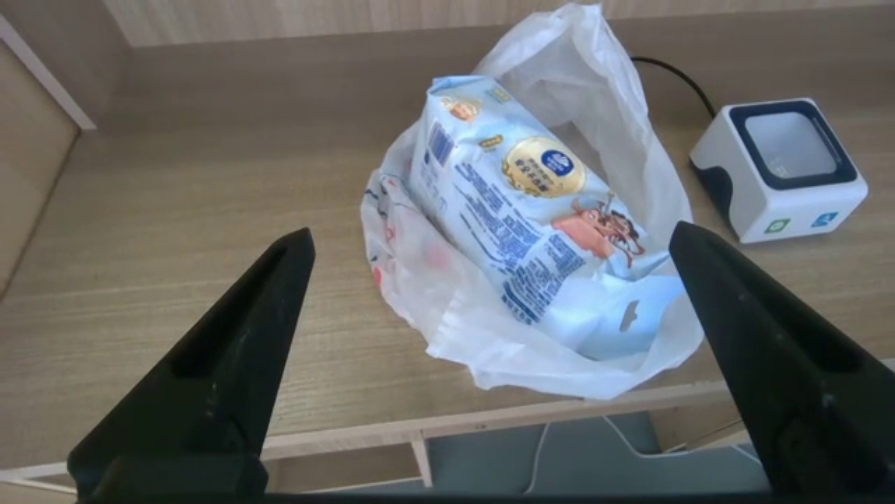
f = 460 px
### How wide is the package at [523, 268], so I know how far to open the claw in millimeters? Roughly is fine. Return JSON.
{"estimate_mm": 230}

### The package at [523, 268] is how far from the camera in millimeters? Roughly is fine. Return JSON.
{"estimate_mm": 291}

